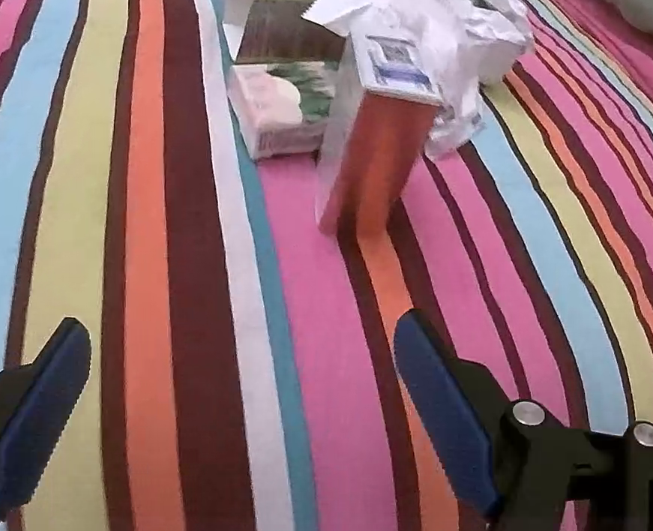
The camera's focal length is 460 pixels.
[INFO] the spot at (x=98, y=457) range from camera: 13 cm
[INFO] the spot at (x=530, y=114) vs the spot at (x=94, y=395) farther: the spot at (x=530, y=114)
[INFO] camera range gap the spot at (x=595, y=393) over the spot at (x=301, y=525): 5 cm
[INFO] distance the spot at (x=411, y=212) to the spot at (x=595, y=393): 13 cm
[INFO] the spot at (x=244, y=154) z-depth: 22 cm
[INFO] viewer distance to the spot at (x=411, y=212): 22 cm
